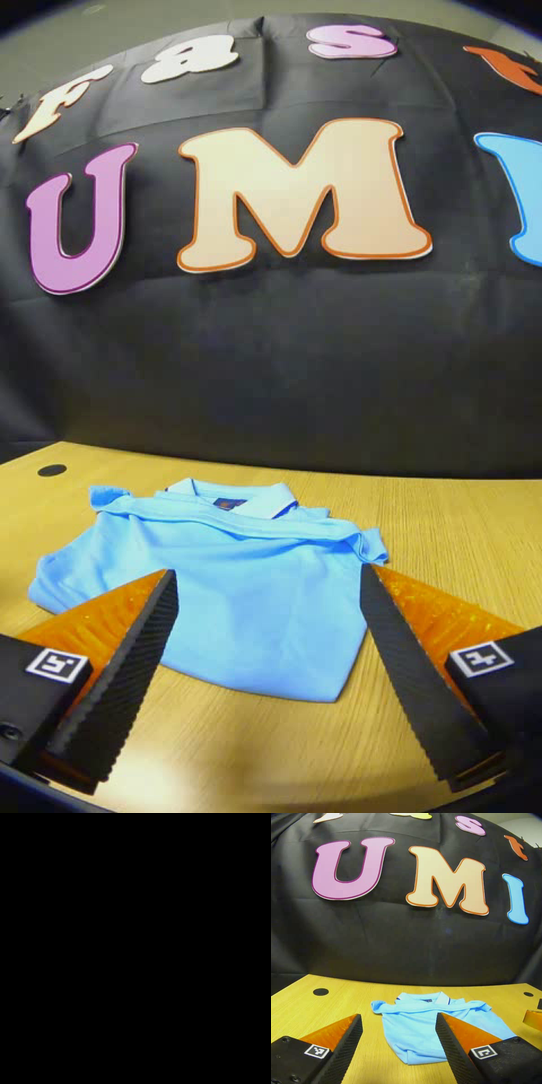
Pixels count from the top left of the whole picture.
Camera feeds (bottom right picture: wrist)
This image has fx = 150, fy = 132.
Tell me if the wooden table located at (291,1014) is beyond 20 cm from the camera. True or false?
True

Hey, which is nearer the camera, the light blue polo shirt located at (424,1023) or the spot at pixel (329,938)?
The light blue polo shirt located at (424,1023).

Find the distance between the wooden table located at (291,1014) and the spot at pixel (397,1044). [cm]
Close to 26.4 cm.

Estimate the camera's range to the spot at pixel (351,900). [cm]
46.2 cm from the camera.

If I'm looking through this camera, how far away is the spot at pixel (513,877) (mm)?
Looks like 496 mm.

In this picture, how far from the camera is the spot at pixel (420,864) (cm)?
Depth: 46.1 cm.

